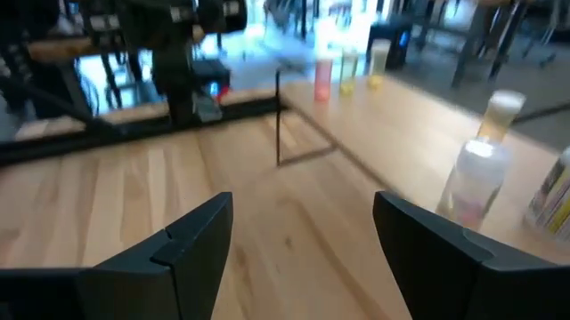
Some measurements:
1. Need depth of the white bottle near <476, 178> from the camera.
Approx. 8.3 inches
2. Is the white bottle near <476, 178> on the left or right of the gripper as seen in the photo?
Right
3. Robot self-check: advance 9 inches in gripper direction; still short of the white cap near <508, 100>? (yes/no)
No
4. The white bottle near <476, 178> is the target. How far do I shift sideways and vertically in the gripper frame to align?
Right by 5.1 inches / down by 1.3 inches
